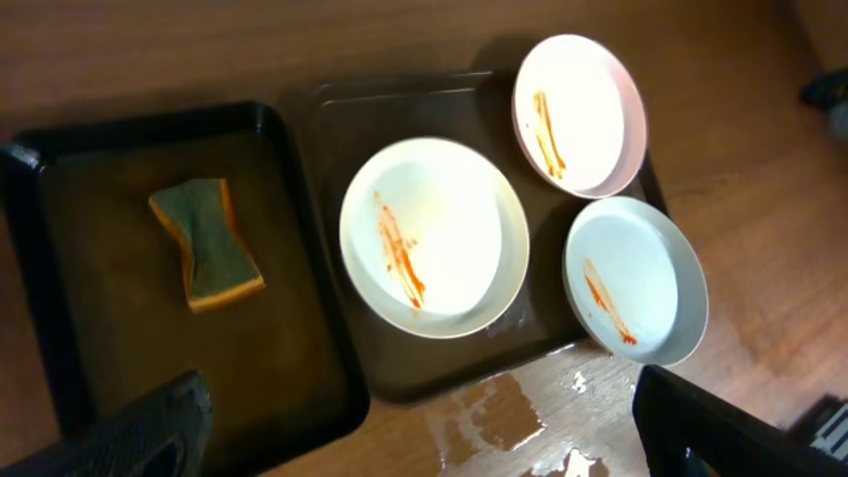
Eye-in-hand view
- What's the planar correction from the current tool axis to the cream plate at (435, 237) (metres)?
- 0.008 m to the right and 0.109 m down
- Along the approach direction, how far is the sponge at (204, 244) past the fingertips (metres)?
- about 0.218 m
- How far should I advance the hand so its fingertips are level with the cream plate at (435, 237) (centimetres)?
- about 30.3 cm
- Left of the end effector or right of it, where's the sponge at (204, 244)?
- left
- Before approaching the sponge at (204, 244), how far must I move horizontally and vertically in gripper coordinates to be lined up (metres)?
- 0.168 m to the left and 0.074 m down
